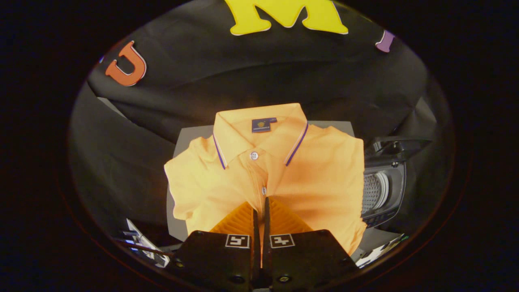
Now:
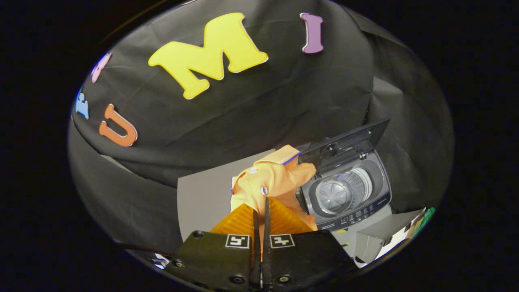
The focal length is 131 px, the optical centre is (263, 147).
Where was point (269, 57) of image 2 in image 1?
[348, 33]
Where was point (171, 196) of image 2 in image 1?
[165, 151]
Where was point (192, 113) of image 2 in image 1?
[228, 54]
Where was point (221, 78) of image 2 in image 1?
[289, 26]
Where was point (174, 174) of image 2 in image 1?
[173, 125]
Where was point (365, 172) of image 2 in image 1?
[387, 180]
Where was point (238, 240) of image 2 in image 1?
on the gripper
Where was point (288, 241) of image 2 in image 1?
on the gripper
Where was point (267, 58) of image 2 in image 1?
[346, 32]
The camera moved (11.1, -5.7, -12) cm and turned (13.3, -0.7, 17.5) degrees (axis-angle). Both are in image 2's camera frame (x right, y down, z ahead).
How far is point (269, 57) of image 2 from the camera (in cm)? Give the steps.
Match in image 1: (348, 33)
Lens distortion: too large to triangulate
Depth by eye ~ 37.5 cm
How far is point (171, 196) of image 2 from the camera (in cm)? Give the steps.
Match in image 1: (165, 151)
Lens distortion: too large to triangulate
Depth by eye ~ 76.7 cm
